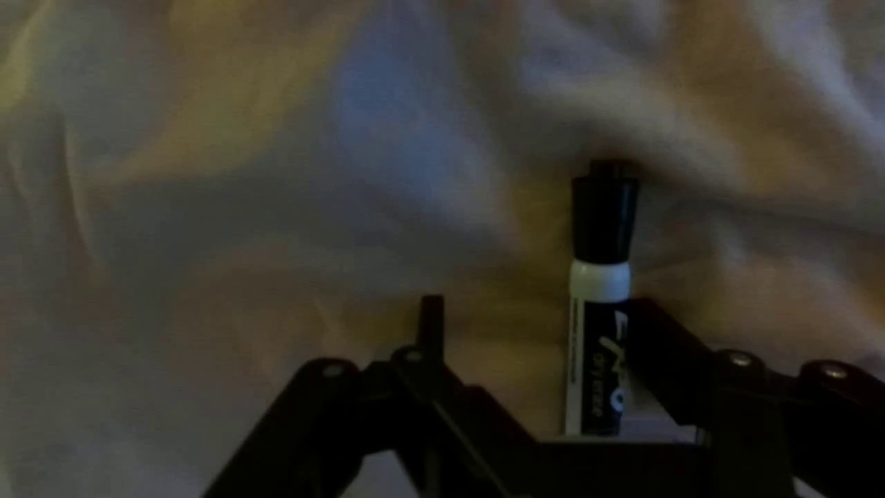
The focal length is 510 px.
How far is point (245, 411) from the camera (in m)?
0.202
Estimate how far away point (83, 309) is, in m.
0.202
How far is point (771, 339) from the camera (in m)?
0.152
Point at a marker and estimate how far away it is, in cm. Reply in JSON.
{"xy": [603, 191], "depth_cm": 14.1}
